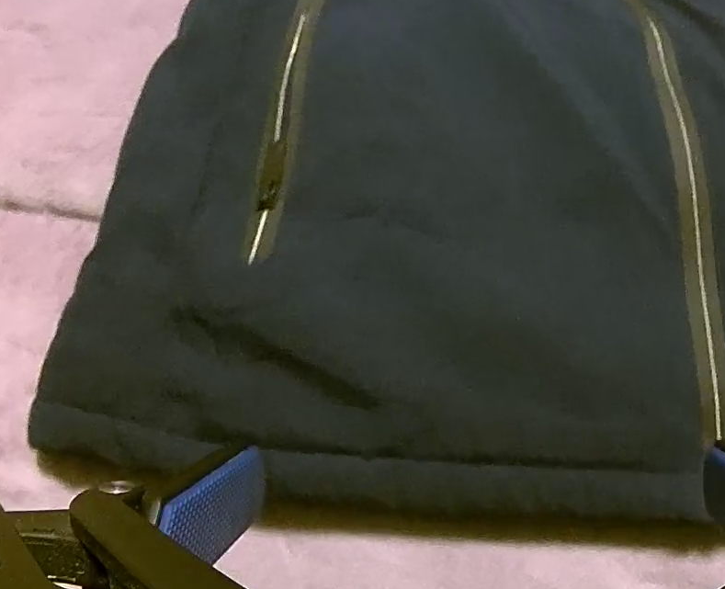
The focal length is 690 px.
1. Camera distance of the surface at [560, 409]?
Approximately 9.3 in
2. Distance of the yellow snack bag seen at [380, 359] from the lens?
I'd need a view that shows the yellow snack bag, and this one doesn't.
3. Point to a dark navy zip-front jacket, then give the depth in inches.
[479, 113], 11.3 in
